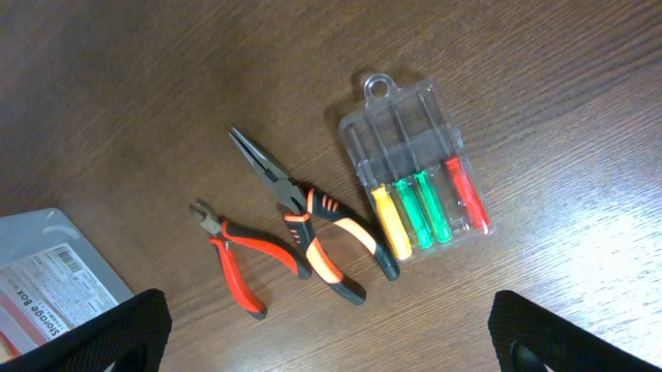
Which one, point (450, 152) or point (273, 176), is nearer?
point (450, 152)

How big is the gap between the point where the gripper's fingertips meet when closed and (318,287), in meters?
0.193

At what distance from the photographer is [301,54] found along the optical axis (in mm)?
244

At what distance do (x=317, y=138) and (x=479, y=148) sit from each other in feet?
0.382

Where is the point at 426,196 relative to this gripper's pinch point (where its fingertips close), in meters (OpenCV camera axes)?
(0.070, -0.026, 0.144)

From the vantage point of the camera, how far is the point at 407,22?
0.226m

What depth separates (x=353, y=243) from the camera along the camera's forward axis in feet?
0.874

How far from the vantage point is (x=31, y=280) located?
0.829 ft

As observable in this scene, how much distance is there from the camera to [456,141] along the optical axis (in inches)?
9.17

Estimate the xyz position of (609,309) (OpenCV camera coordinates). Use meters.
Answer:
(0.203, 0.090, 0.239)

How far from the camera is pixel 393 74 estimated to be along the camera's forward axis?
0.771 feet

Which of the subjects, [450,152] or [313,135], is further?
[313,135]

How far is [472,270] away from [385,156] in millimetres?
109

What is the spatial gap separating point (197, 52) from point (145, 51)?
4.6 centimetres

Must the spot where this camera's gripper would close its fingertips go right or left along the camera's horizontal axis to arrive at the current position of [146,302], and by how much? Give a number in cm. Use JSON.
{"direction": "left", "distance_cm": 4.6}

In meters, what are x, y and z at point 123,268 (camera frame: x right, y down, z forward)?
(-0.194, 0.079, 0.317)

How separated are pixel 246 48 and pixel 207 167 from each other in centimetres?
10.0

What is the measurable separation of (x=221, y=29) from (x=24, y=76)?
19.6 cm

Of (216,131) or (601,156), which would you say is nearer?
(601,156)

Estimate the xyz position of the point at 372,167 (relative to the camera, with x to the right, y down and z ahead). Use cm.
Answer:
(3.2, -1.2, 24.2)

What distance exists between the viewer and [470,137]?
23.4 centimetres

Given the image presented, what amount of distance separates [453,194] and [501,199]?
34 millimetres

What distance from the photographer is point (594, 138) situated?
0.718ft

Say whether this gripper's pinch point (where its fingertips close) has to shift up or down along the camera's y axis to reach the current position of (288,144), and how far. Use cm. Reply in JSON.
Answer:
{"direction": "up", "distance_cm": 6.6}

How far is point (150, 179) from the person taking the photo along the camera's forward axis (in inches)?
11.44
